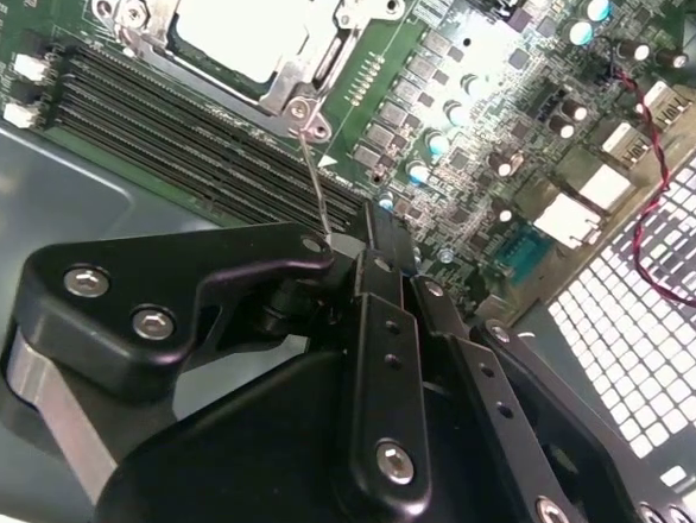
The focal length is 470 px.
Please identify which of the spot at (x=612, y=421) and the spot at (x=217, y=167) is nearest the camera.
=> The spot at (x=612, y=421) sits closer.
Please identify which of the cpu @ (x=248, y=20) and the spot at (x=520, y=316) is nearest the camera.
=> The cpu @ (x=248, y=20) sits closer.
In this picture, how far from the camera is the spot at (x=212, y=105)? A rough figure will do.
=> Roughly 20 cm.
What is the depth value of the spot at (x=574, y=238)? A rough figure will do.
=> It's about 19 cm away.
